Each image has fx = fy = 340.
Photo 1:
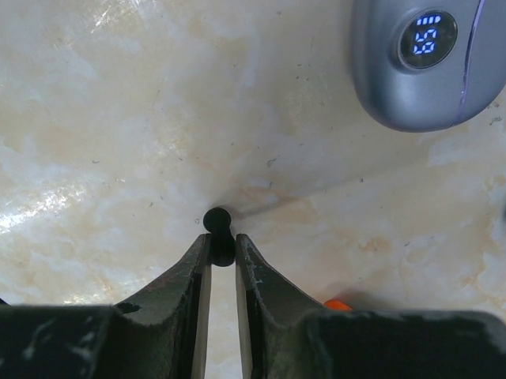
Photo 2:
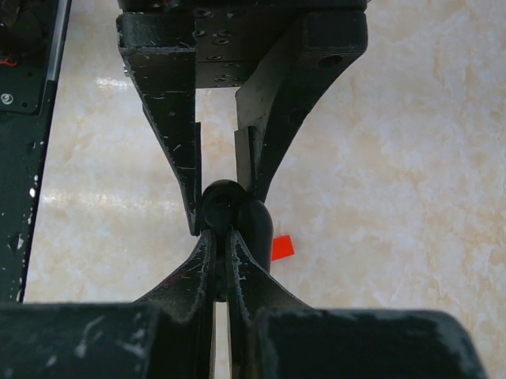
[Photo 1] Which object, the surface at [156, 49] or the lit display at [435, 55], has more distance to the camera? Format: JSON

{"result": "surface at [156, 49]"}

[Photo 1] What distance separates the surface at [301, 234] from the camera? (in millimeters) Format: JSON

{"result_mm": 168}

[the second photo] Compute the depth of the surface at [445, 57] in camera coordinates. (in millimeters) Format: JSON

{"result_mm": 514}

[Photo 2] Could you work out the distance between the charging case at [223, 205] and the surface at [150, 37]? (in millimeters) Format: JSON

{"result_mm": 85}

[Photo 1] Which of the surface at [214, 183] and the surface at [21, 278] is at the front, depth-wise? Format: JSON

{"result": "surface at [214, 183]"}

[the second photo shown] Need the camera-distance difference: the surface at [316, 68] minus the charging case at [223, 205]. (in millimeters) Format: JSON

{"result_mm": -48}

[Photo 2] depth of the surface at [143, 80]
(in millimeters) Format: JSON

{"result_mm": 102}

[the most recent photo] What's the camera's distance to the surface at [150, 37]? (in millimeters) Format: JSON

{"result_mm": 89}

